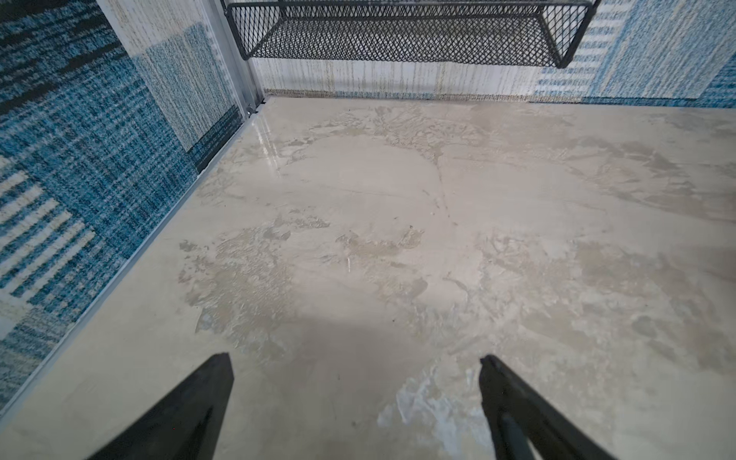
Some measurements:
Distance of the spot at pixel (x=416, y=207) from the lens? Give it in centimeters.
Depth: 23.9 cm.

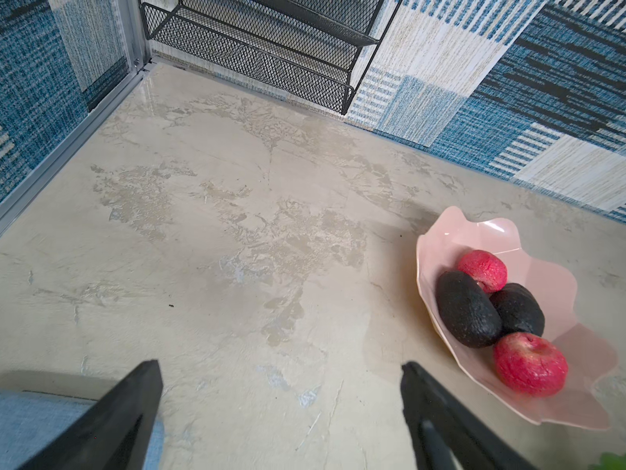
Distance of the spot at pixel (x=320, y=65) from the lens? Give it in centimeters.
Depth: 46.4 cm.

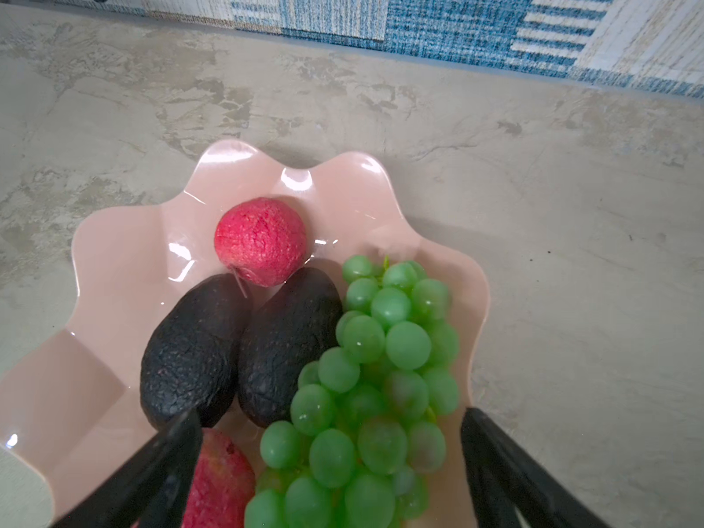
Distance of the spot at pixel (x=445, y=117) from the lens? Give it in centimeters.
Depth: 30.0 cm.

